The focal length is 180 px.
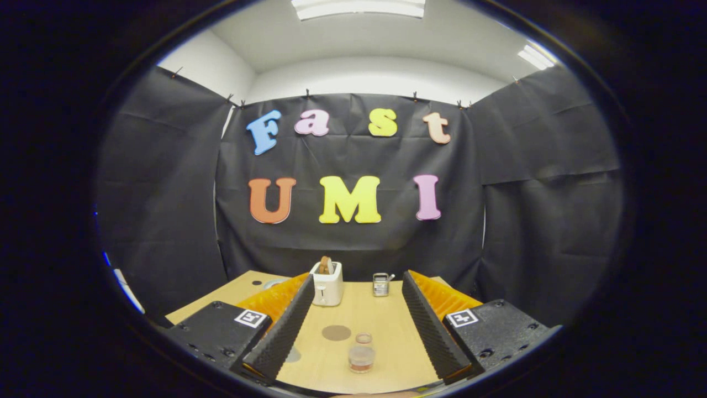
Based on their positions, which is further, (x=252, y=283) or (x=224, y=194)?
(x=224, y=194)

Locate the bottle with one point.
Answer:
(362, 352)

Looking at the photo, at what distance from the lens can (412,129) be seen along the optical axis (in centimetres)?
102.1

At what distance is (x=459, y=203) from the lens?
3.230 ft

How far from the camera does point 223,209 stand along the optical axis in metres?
0.91

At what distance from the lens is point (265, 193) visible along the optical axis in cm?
97.2

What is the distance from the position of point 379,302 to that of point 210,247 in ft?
3.43

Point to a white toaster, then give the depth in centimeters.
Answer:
(327, 283), 59.9 centimeters

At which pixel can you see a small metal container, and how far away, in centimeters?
(380, 283), 71.1 centimeters

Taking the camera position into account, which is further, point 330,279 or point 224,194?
point 224,194

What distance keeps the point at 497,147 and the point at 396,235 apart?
90.8cm

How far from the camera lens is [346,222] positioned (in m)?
0.96

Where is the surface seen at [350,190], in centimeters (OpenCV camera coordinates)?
(-4.5, -9.7, 98.3)

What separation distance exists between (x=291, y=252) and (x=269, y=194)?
41.0 cm

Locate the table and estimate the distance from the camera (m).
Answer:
(381,309), 0.584 m

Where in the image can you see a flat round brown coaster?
(336, 332)

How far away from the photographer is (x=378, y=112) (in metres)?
1.03

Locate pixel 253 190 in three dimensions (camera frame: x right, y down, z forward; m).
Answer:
(-0.643, -0.105, 0.971)

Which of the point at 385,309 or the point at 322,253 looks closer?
the point at 385,309

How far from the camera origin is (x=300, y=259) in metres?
0.94

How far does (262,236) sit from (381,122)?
1073 mm

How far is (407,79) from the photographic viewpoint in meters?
1.11
